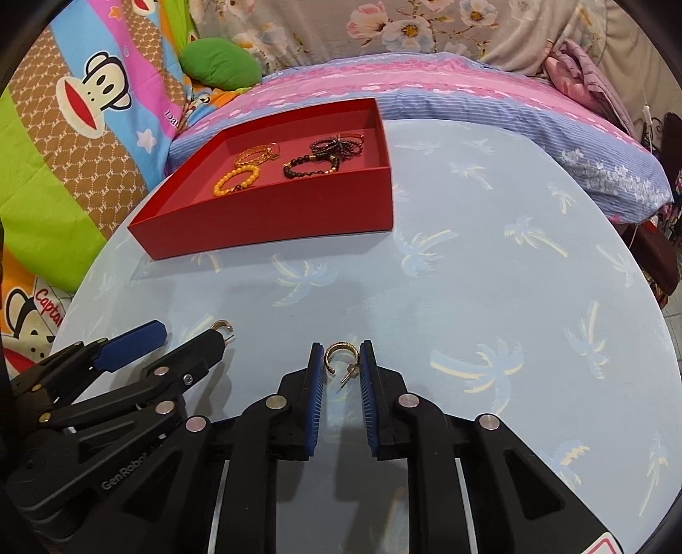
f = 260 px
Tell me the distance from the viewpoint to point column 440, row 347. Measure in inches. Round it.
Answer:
5 in.
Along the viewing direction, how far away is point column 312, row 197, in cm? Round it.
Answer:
16 cm.
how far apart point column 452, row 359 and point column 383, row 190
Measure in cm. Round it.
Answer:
11 cm.
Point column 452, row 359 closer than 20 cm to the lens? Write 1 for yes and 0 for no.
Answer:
1
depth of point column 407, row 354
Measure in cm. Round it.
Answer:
13 cm.
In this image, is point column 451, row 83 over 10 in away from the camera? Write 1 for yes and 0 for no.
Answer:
1
